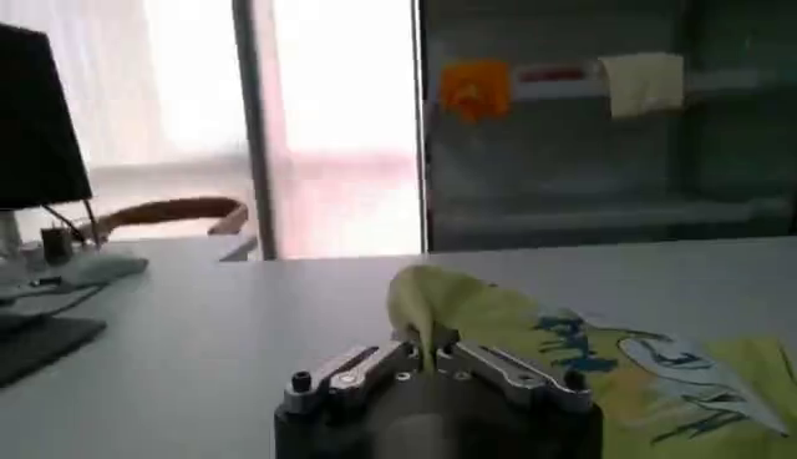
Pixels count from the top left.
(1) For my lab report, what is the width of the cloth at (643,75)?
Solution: approximately 20 centimeters
